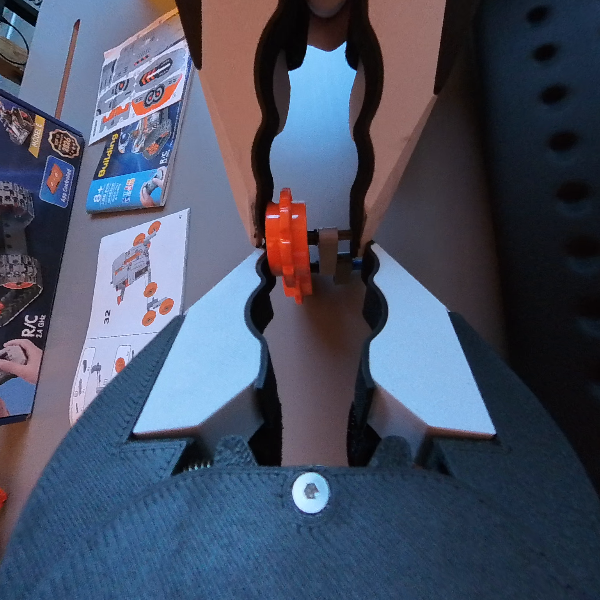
Q: If you measured from the camera, would pixel x=398, y=371 or pixel x=287, y=514 be closer?
(A) pixel x=287, y=514
(B) pixel x=398, y=371
A: A
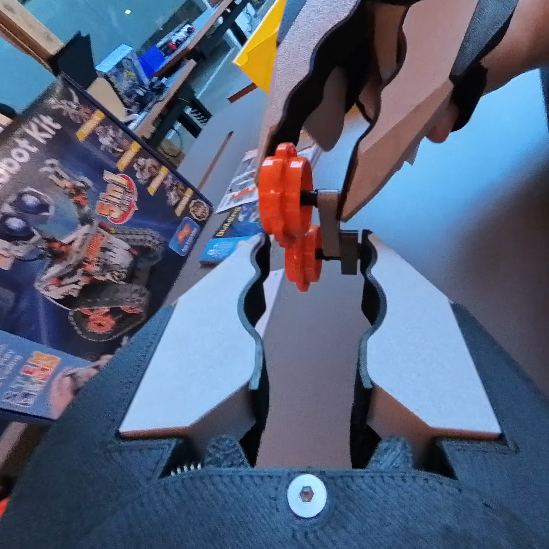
Q: If you measured from the camera, would pixel x=298, y=229 or pixel x=47, y=158 be closer?
(A) pixel x=47, y=158
(B) pixel x=298, y=229
A: B
